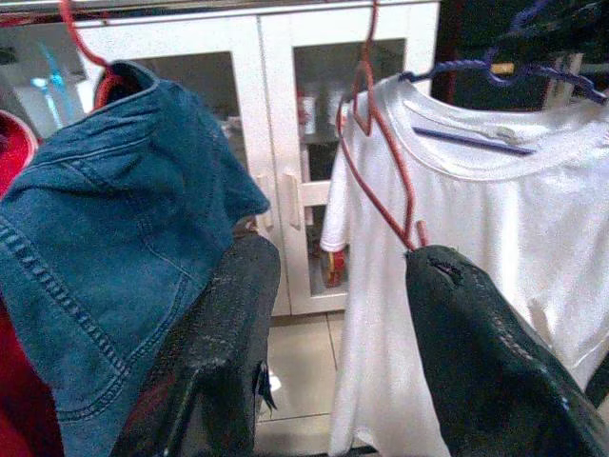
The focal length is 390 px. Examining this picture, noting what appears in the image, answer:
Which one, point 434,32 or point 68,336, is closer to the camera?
point 68,336

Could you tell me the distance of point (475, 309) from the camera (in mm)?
70

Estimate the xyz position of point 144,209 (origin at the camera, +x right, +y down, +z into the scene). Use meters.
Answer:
(-0.142, -0.015, 0.333)

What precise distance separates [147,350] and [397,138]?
0.349m

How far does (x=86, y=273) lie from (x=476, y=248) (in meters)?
0.401

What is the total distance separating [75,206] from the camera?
0.866 feet

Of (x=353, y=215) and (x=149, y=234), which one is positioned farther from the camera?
(x=353, y=215)

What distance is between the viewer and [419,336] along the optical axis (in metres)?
0.093

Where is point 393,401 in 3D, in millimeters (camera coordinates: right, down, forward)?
(145, 297, 659)

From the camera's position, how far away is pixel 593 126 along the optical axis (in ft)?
1.170

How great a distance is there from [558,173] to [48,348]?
0.460m

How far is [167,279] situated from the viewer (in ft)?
1.197

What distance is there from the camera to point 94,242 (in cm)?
28.4

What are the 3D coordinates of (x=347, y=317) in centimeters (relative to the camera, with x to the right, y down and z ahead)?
(6.4, 14.5, 62.5)

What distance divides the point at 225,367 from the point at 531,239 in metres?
0.443

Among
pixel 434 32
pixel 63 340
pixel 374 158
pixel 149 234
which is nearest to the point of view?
pixel 63 340

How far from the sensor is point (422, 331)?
0.088m

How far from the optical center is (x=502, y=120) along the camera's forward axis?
399 millimetres

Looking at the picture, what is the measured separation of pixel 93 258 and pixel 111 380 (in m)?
0.090

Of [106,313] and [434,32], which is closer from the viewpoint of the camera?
[106,313]

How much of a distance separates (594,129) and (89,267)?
44.7cm

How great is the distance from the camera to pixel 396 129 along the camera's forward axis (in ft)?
1.511

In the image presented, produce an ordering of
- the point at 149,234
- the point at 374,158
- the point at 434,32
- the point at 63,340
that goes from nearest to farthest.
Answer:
the point at 63,340 < the point at 149,234 < the point at 374,158 < the point at 434,32
